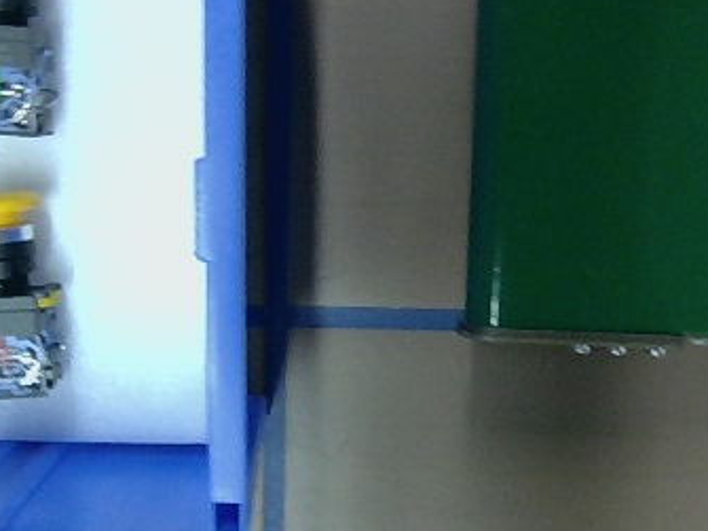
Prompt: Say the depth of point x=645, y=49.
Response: roughly 14.0 in

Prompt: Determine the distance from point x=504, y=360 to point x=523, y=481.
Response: roughly 2.1 in

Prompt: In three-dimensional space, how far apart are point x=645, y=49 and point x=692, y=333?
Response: roughly 4.1 in

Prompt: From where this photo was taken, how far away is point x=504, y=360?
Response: roughly 16.1 in

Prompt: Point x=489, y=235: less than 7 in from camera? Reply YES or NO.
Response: NO

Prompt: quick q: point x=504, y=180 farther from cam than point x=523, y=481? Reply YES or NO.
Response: NO

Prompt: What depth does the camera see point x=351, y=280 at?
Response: roughly 15.7 in

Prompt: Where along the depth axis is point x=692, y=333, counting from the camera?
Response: roughly 14.4 in

